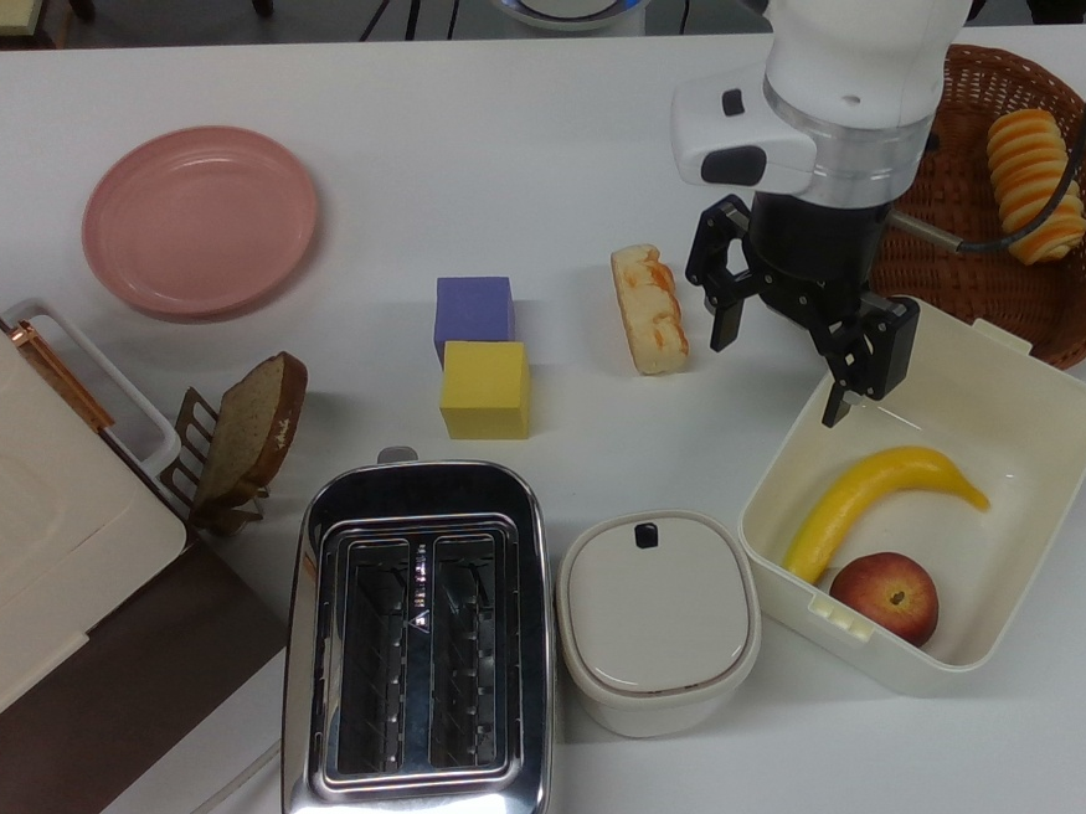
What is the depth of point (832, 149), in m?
0.532
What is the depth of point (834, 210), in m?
0.573
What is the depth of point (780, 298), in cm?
65.5
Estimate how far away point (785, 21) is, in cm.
51.9
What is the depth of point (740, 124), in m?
0.539
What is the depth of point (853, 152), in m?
0.530
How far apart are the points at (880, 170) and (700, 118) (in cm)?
9.2
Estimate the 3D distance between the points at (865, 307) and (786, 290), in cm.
5.1
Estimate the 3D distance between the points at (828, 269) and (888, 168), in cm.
7.1
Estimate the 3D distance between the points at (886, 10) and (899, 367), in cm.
22.6
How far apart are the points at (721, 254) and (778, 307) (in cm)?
6.1
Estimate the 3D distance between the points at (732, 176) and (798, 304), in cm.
10.8
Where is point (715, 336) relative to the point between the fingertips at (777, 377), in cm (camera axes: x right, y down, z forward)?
-4.0, -2.7, 0.3
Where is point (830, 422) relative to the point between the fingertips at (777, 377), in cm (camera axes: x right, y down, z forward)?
3.0, 2.9, -2.7
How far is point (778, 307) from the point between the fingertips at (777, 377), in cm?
6.6
